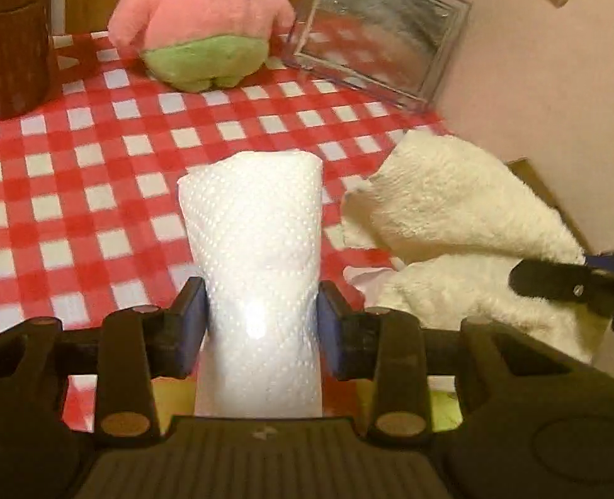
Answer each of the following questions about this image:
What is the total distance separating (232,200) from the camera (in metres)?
0.15

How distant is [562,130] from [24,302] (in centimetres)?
61.0

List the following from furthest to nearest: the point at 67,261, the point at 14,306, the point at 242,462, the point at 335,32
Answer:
1. the point at 335,32
2. the point at 67,261
3. the point at 14,306
4. the point at 242,462

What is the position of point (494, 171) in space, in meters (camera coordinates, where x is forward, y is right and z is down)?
(0.234, 0.100, -0.039)

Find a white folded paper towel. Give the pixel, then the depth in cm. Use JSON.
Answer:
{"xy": [254, 244], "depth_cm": 14.7}

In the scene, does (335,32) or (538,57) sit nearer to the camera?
(538,57)

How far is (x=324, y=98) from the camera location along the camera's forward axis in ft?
1.98

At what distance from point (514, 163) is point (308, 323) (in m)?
0.51

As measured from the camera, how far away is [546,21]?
481 mm

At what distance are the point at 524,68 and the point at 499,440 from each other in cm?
59.7

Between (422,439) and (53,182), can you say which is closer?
(422,439)

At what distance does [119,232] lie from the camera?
41.0 centimetres

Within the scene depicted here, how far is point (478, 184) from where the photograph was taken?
0.759 ft

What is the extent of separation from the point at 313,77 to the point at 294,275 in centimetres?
53.3

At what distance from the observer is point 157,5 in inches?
17.33

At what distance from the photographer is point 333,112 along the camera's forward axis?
592 millimetres

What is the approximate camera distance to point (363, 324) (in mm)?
110

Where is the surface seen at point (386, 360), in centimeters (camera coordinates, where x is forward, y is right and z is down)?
(8.5, 1.5, 2.1)

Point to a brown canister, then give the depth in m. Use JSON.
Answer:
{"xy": [0, 20], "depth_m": 0.337}
